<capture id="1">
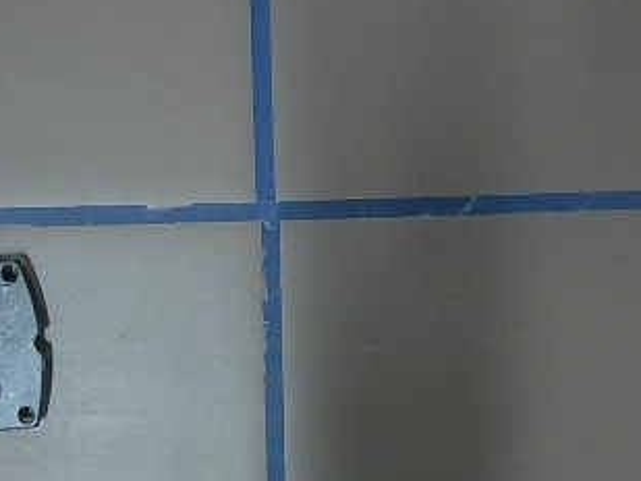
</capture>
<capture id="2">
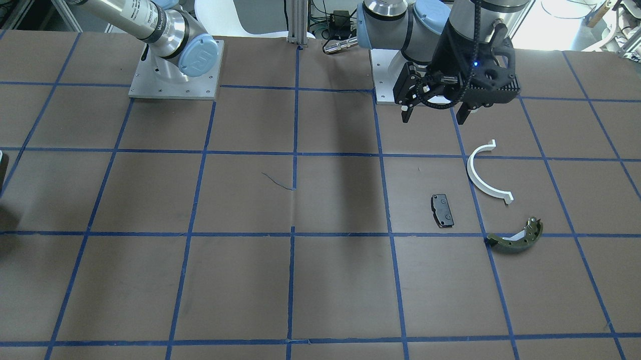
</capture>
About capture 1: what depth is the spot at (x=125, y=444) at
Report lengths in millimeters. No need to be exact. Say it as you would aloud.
five hundred four millimetres
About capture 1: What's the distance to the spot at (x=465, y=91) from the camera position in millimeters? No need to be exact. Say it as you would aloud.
five hundred two millimetres
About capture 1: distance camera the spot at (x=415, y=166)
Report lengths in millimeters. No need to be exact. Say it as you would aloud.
five hundred three millimetres
